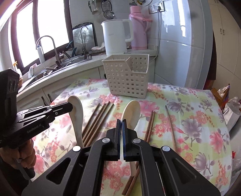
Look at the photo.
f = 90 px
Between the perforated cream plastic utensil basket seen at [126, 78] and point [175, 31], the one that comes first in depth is the perforated cream plastic utensil basket seen at [126, 78].
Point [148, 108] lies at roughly 305 mm from the camera.
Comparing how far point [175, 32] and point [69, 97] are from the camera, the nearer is point [69, 97].
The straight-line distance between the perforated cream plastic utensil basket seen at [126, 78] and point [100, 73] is 361 mm.
